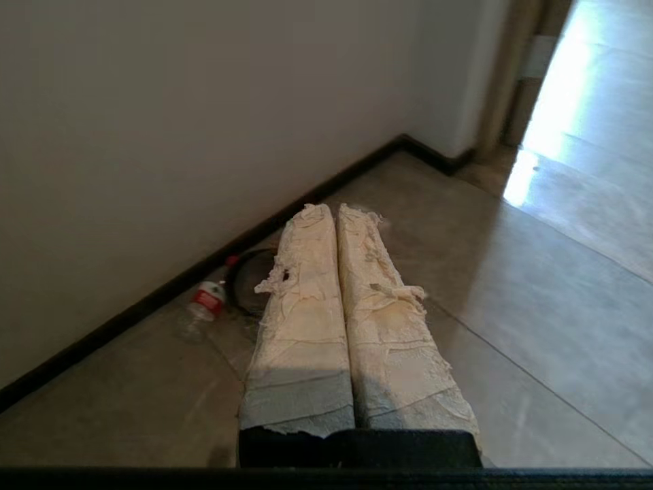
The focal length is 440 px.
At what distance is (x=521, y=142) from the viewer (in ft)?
4.320

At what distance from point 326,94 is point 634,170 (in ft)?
2.828

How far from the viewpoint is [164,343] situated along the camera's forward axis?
895 millimetres

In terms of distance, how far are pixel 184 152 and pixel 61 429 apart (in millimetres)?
563

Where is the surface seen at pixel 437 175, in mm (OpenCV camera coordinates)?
(300, -188, 1236)

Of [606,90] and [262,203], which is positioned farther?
[606,90]

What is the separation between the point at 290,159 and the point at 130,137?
393 millimetres

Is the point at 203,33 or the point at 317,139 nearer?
the point at 203,33

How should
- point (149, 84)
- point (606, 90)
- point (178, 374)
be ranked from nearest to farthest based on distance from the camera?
point (149, 84), point (178, 374), point (606, 90)

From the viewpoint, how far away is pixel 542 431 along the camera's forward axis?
2.504 feet

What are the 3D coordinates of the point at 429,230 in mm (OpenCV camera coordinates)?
(247, -34, 1092)

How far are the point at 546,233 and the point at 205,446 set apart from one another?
88.4 cm

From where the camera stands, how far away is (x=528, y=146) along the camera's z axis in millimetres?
1316

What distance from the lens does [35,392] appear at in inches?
32.47

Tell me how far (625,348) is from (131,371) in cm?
95.8

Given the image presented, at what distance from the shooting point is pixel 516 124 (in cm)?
127.9

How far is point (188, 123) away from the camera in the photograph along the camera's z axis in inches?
30.31

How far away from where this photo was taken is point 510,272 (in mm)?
998

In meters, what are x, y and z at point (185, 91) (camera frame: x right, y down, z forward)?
(-0.241, -0.260, 0.732)

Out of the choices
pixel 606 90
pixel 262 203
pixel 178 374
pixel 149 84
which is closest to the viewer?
pixel 149 84

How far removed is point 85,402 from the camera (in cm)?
81.1

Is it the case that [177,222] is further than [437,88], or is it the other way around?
[437,88]

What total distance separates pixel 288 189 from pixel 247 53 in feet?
1.182
